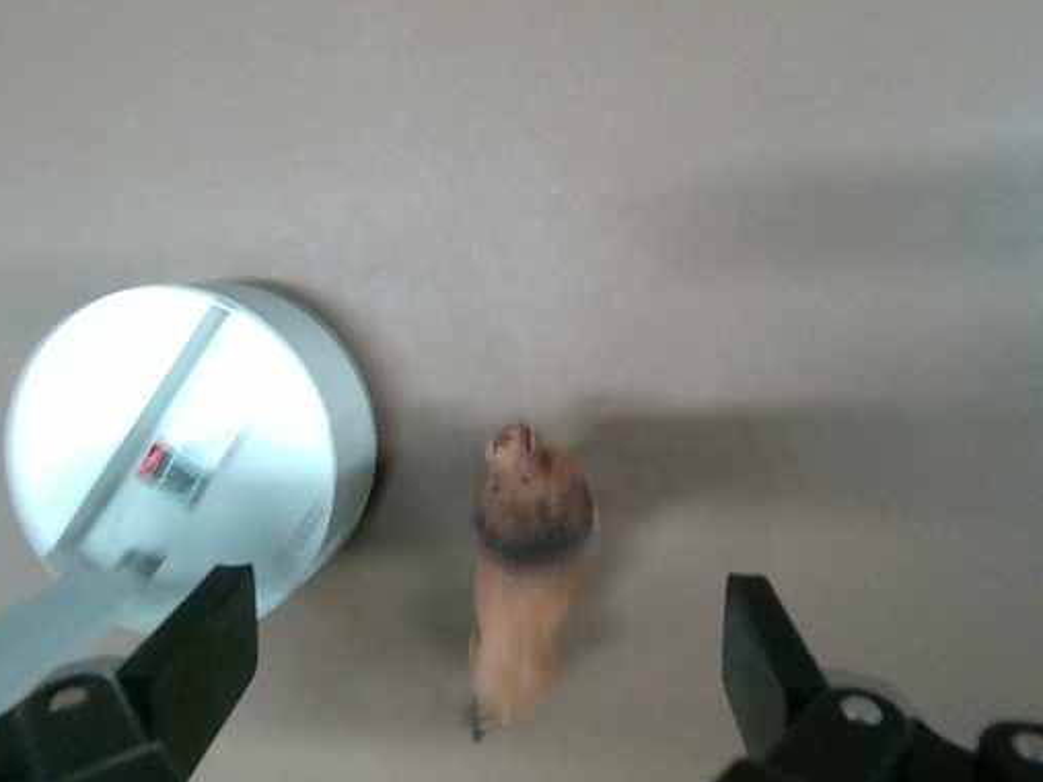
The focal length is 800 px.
Q1. Width of the lion statue please. (in meters)
A1. 0.029 meters.

Q2. How far from the lion statue at pixel (529, 587) is the white disc at pixel (188, 435) (meters)?
A2. 0.133 meters.

Q3. At what distance from the camera does the lion statue appear (meters)?
A3. 0.215 meters.

